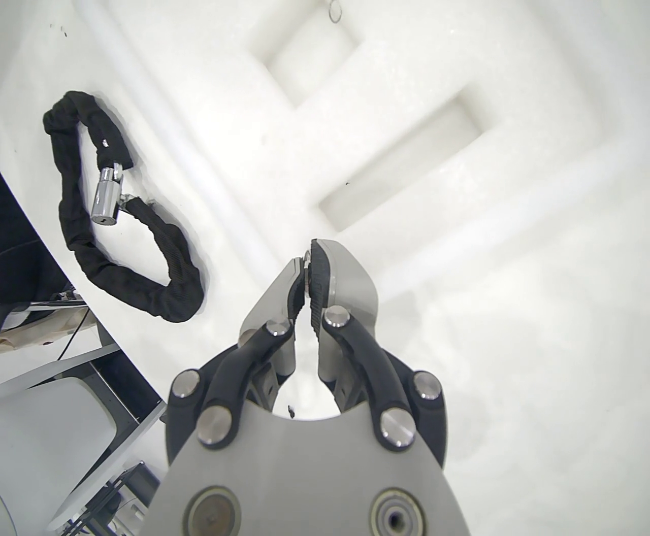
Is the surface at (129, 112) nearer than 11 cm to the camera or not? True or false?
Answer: False
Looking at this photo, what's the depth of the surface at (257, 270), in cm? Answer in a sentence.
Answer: The surface at (257, 270) is at a depth of 21.6 cm.
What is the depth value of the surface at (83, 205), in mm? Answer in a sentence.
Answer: The range from the camera to the surface at (83, 205) is 267 mm.
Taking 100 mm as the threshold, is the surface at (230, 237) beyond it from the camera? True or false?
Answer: True
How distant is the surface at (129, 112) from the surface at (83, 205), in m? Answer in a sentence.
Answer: The 3D distance between the surface at (83, 205) and the surface at (129, 112) comes to 0.132 m.
